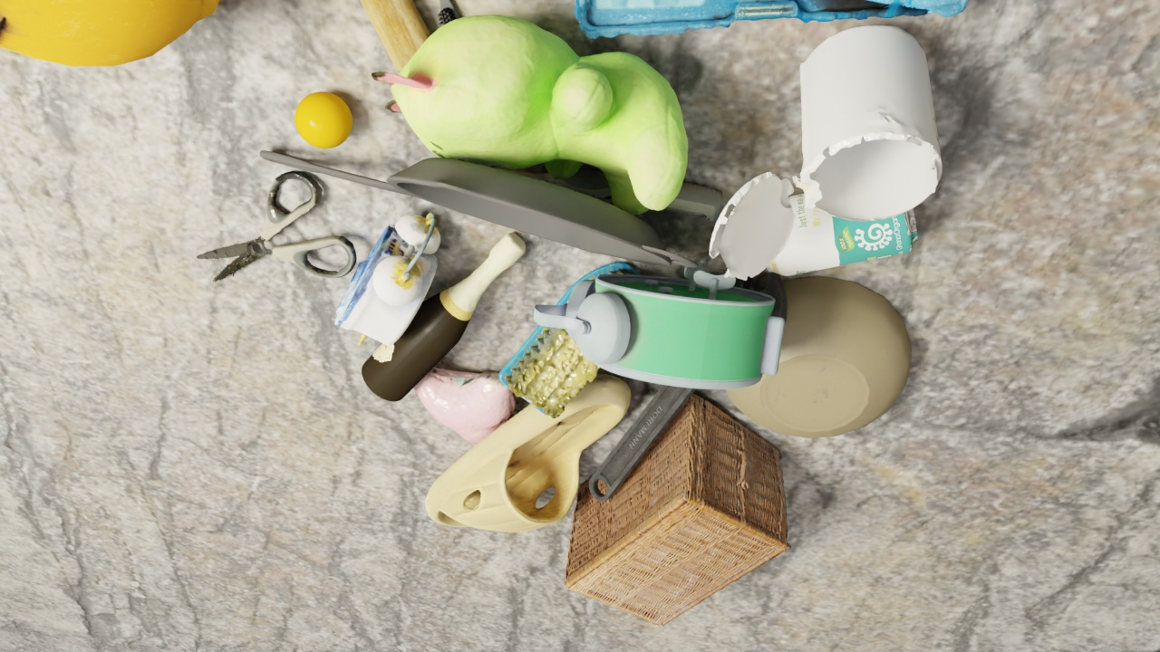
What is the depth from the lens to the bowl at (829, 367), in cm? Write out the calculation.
Opposite edges: (867, 287), (790, 436)
Real span across the line of sight ≈ 13.3 cm
Span in the image = √((867 − 790)² + (436 − 287)²) = 168 px
Focal length ≈ 830 px
Distance from the camera = focal length × real span / span in the image = 830 × 13.3 / 168 = 65.7 cm
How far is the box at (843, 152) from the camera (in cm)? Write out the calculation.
Opposite edges: (882, 25), (742, 279)
Real span across the line of sight ≈ 17.3 cm
Span in the image = √((882 − 742)² + (279 − 25)²) = 290 px
Distance from the camera = focal length × real span / span in the image = 830 × 17.3 / 290 = 49.5 cm
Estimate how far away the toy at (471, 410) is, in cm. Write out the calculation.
Opposite edges: (434, 368), (489, 434)
Real span across the line of sight ≈ 7.7 cm
Span in the image = √((489 − 434)² + (434 − 368)²) = 86 px
Distance from the camera = focal length × real span / span in the image = 830 × 7.7 / 86 = 74.3 cm
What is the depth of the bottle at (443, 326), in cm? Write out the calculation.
Opposite edges: (523, 239), (373, 392)
Real span across the line of sight ≈ 17.7 cm
Span in the image = √((523 − 373)² + (392 − 239)²) = 214 px
Distance from the camera = focal length × real span / span in the image = 830 × 17.7 / 214 = 68.6 cm
